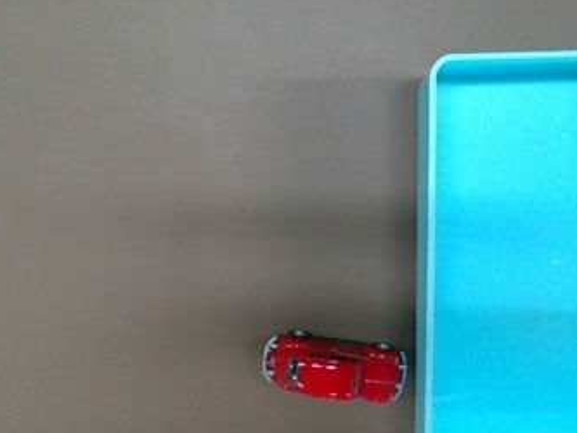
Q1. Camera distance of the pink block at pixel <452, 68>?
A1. I can't answer that: there isn't a pink block in the photo.

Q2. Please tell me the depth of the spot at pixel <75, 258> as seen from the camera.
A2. 0.549 metres

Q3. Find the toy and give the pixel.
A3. <335, 368>

